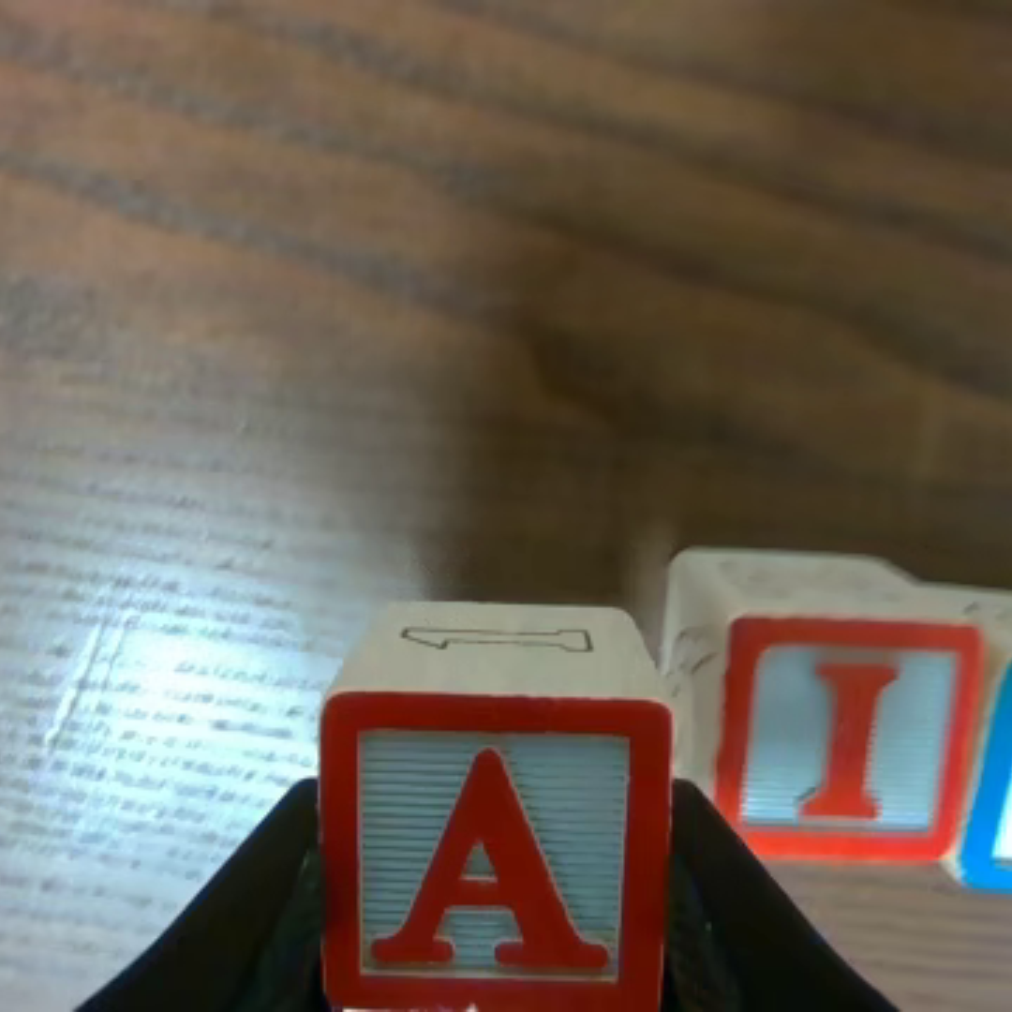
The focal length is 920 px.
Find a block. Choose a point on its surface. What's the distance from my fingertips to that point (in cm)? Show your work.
Where the fingertips would meet: pixel (475, 830), depth: about 9.5 cm
Block: pixel (493, 712), depth: about 7.9 cm
Ahead = object depth - fingertip depth = 7.9 - 9.5 = -1.6 cm
Right of the fingertips: about 0.2 cm
Down from the fingertips: about -1.6 cm
Straight-line distance = sqrt(ahead^2 + right^2 + down^2) = sqrt((-1.6)^2 + 0.2^2 + (-1.6)^2) = 2.3 cm
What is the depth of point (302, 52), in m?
0.118
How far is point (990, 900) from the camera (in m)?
0.140
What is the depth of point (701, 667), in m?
0.107
